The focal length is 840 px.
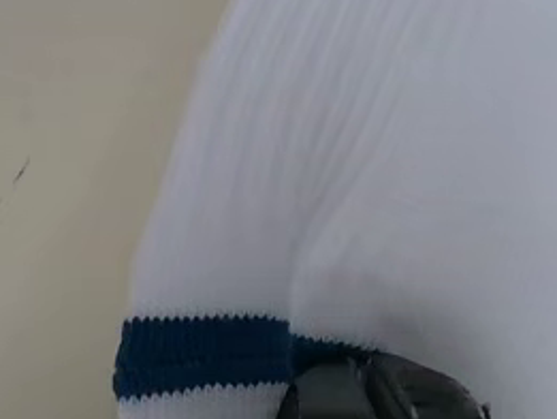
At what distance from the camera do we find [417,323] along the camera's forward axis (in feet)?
0.309

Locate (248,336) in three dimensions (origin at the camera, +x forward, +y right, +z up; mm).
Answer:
(88, -3, -13)

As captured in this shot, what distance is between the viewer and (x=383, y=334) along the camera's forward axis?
9.2 centimetres

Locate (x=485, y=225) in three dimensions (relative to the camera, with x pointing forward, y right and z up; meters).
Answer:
(0.101, 0.025, -0.002)

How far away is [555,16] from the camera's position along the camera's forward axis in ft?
0.377

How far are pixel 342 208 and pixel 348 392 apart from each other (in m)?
0.026

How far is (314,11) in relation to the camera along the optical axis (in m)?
0.105

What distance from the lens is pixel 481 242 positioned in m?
0.100

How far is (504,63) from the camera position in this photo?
0.359 ft

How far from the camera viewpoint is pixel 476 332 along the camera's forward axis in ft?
0.316

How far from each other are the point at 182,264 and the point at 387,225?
2.4cm

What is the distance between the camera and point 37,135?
0.108m

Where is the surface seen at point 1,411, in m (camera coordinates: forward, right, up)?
(0.094, -0.032, -0.023)

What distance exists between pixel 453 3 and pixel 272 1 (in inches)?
0.93

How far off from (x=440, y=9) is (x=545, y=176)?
0.025 metres

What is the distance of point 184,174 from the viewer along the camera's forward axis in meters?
0.097
